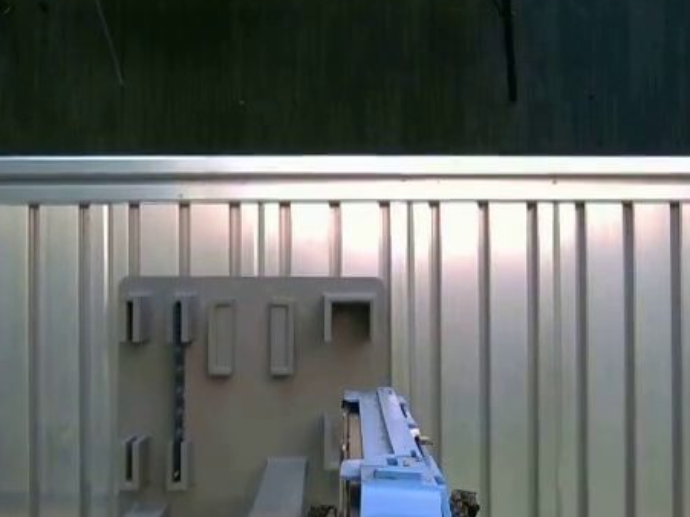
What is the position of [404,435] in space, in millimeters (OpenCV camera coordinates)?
(18, 54, 182)

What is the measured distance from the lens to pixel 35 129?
1.304 meters

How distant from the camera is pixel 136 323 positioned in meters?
0.448

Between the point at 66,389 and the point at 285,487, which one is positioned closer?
the point at 285,487

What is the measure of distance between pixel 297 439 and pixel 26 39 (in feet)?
4.024

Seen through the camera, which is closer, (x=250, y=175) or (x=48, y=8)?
(x=250, y=175)

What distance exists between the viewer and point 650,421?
0.482 m

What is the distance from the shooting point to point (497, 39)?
1.320 m

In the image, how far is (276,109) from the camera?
131.0 cm

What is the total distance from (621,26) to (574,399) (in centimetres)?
113.6

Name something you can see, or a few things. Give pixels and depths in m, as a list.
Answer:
- grey fixture plate [251,412]: 0.465 m
- disk [390,479]: 0.138 m

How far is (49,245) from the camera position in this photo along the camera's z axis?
0.476 metres

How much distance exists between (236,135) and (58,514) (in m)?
0.959

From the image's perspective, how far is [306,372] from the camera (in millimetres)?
467

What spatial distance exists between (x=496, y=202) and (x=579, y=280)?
0.303ft

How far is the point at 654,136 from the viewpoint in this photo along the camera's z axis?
1.325m

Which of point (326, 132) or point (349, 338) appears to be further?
point (326, 132)

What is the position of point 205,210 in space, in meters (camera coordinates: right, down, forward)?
(-0.110, -0.038, 0.480)
